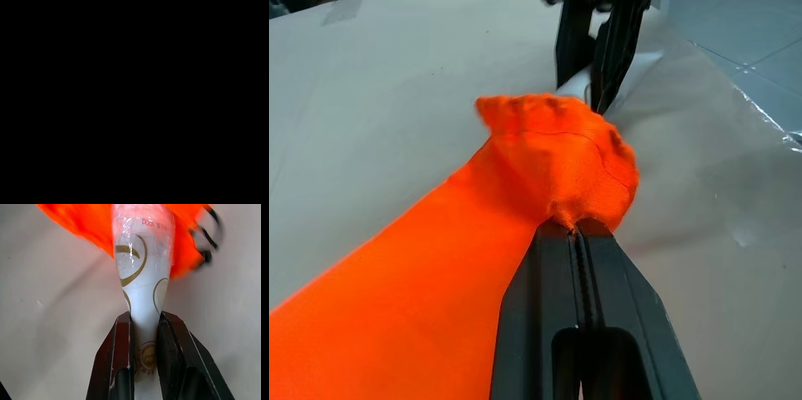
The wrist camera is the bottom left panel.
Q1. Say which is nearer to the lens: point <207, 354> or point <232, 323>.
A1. point <207, 354>

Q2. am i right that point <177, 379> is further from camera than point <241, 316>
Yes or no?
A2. no

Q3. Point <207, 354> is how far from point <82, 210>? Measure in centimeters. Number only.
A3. 11.3

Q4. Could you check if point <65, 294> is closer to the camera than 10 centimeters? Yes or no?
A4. no

